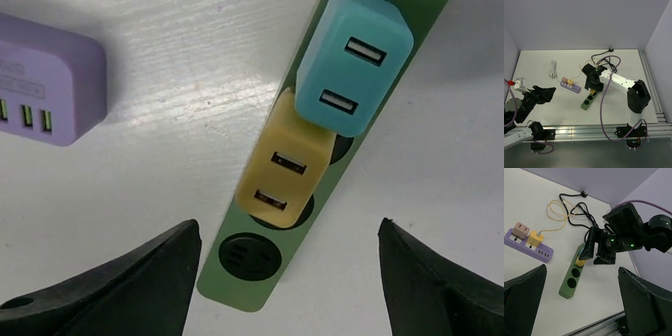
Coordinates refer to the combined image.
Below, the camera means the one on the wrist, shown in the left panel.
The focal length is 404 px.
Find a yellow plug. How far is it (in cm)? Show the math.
Location: (285, 174)
Endpoints: (255, 145), (321, 177)
Apparent span = sqrt((321 - 255)^2 + (177 - 145)^2) = 73 px
Physical span ≈ 2.6 cm
Distance from the camera = focal length * physical span / apparent span = 404 * 2.6 / 73 = 14.4 cm
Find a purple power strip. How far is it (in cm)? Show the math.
Location: (27, 74)
Endpoints: (15, 134), (44, 25)
Apparent span = sqrt((44 - 15)^2 + (134 - 25)^2) = 113 px
Physical span ≈ 5.6 cm
Distance from the camera = focal length * physical span / apparent span = 404 * 5.6 / 113 = 20.0 cm
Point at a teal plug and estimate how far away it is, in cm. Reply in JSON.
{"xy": [353, 58], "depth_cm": 12.3}
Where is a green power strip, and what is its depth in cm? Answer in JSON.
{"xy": [234, 290], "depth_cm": 25.4}
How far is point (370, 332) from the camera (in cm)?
31.1
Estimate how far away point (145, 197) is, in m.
0.255
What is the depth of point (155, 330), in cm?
10.5
